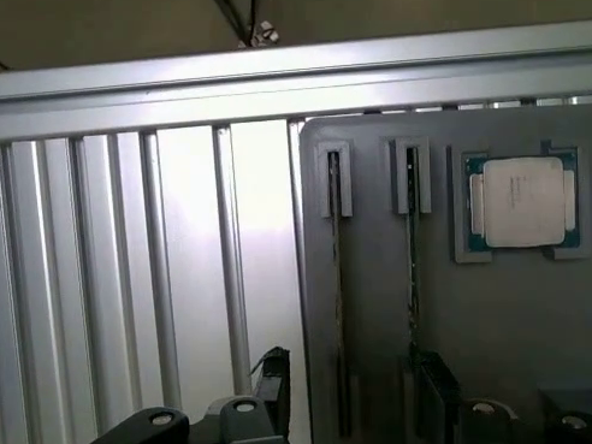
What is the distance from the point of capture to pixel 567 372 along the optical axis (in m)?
0.24

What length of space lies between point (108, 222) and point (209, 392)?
0.11 m

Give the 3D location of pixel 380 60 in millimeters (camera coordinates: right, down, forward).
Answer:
(43, -83, 241)

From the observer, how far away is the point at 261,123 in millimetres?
247

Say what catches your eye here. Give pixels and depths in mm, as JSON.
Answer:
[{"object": "ram", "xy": [338, 285], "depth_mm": 229}, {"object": "grey tray", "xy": [522, 333], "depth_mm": 236}]

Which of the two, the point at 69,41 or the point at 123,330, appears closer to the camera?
the point at 123,330

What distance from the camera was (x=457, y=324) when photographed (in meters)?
0.24

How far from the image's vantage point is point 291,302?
0.25 m

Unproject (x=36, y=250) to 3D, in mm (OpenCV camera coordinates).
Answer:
(-140, 16, 257)

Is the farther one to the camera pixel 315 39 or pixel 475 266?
pixel 315 39

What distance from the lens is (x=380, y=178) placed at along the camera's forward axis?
0.769ft

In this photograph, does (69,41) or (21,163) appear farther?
(69,41)

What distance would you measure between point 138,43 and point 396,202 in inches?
41.20

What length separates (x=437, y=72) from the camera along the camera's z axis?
0.792 feet

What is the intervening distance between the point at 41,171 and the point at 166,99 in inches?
3.08

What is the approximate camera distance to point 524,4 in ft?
3.42

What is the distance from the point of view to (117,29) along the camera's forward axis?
1.10 m

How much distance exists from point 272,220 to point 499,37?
0.489 feet
